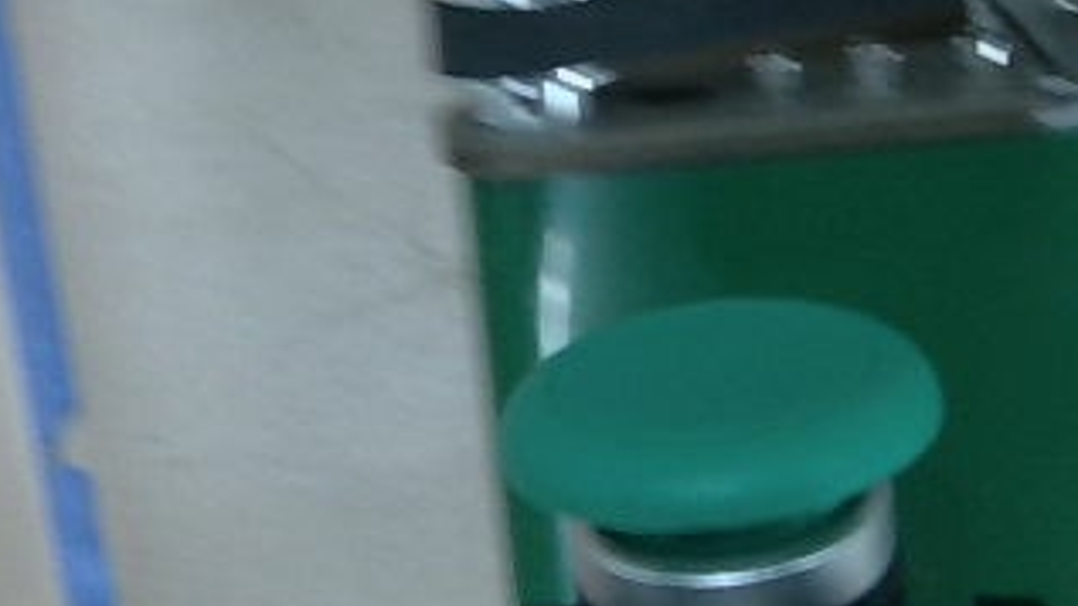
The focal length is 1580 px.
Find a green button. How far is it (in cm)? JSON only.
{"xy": [736, 413], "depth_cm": 14.4}
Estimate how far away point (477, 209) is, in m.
0.209
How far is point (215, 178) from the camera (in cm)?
28.2
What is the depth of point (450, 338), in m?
0.293
